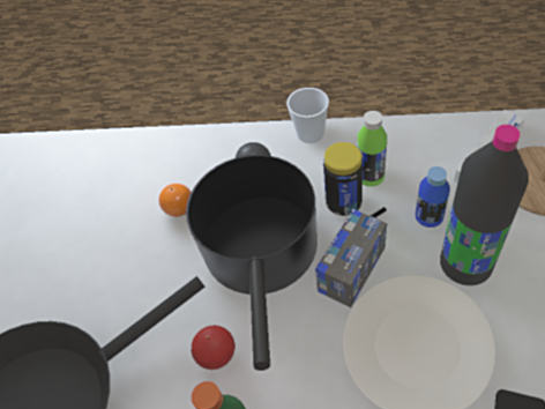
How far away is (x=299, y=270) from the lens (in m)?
0.919

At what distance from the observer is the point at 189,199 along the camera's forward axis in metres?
0.912

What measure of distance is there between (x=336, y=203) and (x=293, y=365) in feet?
0.904

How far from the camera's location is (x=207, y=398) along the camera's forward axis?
23.98 inches

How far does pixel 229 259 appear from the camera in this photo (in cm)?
84.1

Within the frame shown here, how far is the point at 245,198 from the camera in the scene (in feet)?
3.387

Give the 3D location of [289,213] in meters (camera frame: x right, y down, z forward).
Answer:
(0.031, 0.015, 1.010)

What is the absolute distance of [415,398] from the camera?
79.4cm

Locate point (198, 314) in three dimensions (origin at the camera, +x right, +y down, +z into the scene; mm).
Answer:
(-115, 173, 922)

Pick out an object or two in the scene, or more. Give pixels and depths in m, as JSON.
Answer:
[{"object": "pan", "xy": [27, 401], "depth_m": 0.872}, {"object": "jar", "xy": [343, 178], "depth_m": 0.907}]

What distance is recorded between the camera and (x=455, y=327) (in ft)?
2.790

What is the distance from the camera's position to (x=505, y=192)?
699 millimetres

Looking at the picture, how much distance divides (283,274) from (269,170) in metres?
0.185
